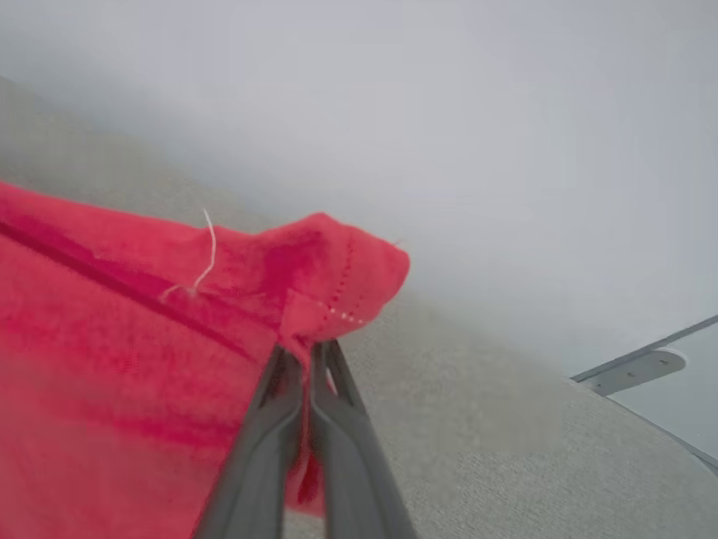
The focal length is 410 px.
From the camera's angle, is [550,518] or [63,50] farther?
[63,50]

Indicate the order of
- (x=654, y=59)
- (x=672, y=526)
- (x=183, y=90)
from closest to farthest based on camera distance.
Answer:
(x=654, y=59) → (x=672, y=526) → (x=183, y=90)

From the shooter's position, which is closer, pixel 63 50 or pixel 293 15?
pixel 293 15

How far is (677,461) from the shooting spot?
38.4cm

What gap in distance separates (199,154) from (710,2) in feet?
1.539

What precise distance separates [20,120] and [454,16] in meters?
0.416

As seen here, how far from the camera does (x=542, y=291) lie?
1.654 ft

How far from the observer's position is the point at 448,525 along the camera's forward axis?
285mm

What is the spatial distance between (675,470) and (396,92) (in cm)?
40.0

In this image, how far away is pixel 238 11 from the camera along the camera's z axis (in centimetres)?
34.3

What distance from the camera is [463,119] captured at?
36.8cm

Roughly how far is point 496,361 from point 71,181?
1.381 ft

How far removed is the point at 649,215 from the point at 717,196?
0.047 m

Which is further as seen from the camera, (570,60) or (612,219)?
(612,219)

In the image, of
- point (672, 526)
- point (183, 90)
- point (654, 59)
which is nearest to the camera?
point (654, 59)

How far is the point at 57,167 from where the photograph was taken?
1.162 feet

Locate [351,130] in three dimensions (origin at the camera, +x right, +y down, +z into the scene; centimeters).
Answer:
(-0.8, -13.6, 40.9)

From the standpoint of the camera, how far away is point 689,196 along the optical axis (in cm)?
36.4

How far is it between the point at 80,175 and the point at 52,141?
0.175 ft

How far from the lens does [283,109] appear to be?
1.348 feet

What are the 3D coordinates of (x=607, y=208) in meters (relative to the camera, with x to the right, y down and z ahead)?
(0.216, -0.054, 0.395)

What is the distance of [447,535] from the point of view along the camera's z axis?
28.1 cm

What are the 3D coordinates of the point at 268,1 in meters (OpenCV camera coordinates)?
(-0.074, -0.222, 0.330)
